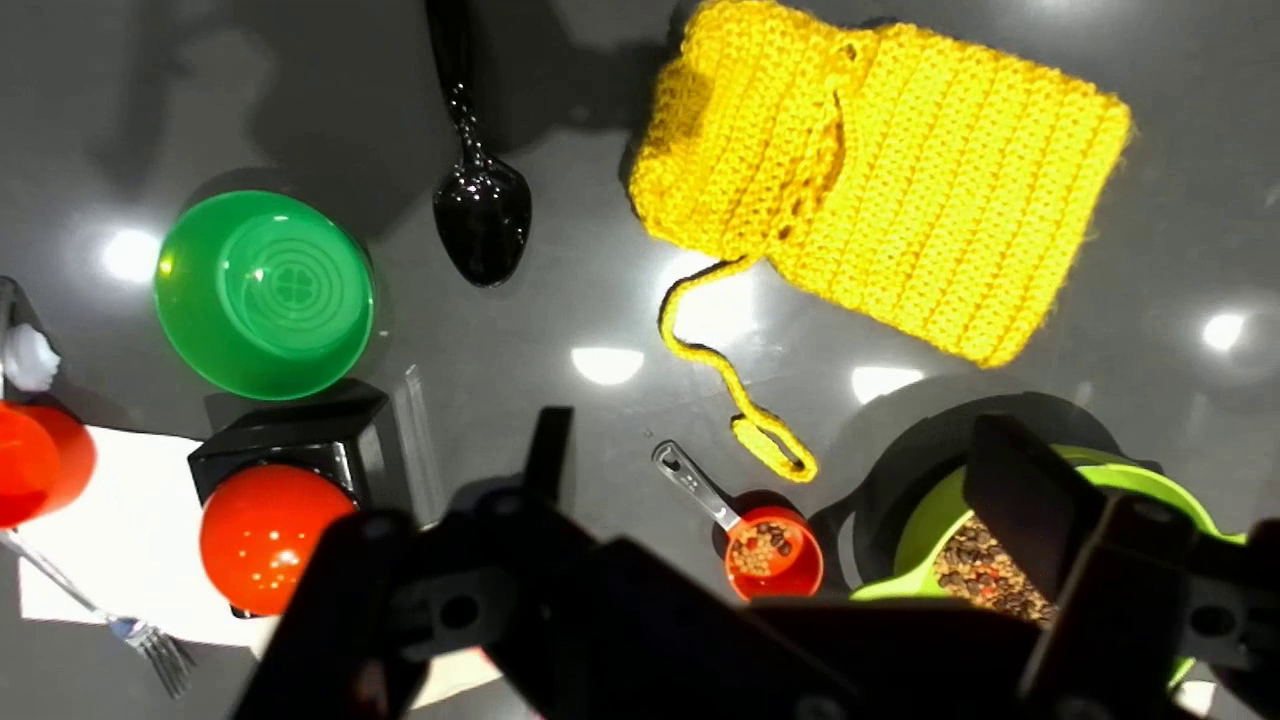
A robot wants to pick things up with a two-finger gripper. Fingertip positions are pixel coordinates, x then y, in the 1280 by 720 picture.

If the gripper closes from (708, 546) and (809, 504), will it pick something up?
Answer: Yes

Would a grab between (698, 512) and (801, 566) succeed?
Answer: No

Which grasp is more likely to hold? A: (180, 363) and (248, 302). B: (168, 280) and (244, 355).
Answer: A

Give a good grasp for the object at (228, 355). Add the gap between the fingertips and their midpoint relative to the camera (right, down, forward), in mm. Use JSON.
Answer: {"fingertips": [[153, 315], [251, 305]], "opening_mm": 59, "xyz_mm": [-262, -31, 438]}

